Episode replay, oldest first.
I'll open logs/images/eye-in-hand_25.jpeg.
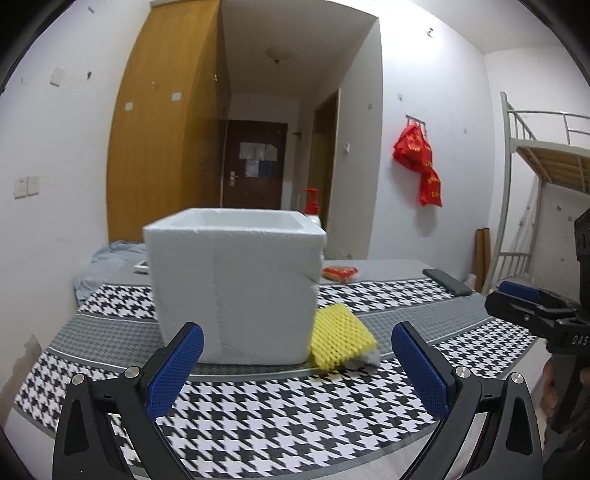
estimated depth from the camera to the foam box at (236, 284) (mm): 207
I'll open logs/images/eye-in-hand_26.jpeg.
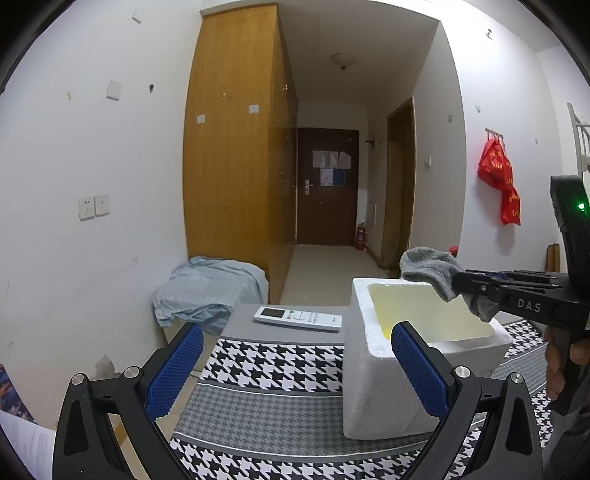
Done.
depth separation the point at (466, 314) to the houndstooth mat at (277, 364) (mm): 110
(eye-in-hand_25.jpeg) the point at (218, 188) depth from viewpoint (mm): 3236
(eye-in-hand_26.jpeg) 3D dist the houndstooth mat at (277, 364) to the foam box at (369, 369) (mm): 234
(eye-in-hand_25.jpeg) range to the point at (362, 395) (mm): 210
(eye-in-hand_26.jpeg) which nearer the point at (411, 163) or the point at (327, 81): point at (411, 163)
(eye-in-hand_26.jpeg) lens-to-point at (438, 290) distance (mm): 184
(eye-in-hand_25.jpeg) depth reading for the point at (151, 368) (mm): 67
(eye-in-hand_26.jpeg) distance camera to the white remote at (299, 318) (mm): 478
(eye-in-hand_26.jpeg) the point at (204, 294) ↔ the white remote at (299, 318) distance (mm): 780
